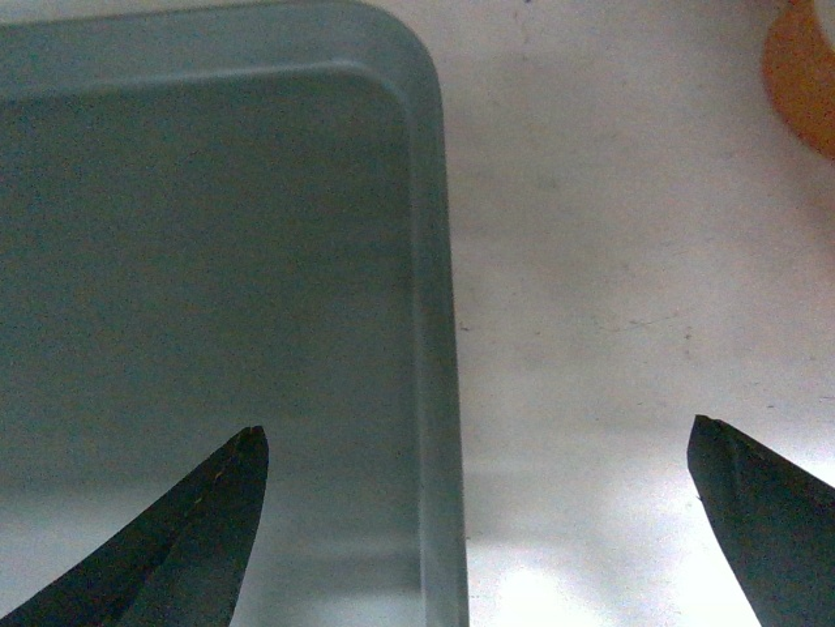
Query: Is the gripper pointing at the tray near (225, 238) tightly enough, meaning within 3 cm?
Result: no
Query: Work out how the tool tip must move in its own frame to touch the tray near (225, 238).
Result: 6.4 cm left, then 2.0 cm up, then 5.4 cm forward
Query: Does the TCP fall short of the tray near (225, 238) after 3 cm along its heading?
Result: yes
